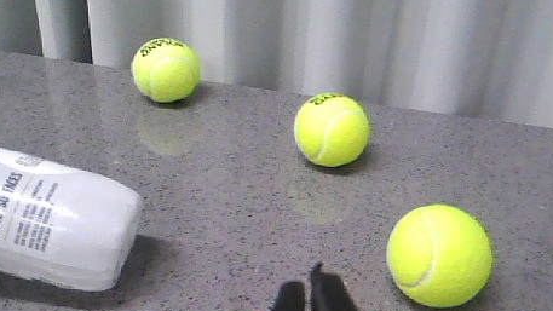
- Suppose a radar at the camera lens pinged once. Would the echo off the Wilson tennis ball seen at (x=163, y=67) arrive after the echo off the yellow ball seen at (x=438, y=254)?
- Yes.
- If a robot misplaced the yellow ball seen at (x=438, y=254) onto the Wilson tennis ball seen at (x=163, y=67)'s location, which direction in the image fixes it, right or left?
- Right.
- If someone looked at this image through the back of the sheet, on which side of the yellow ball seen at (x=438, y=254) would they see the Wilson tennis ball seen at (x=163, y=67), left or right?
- Right.
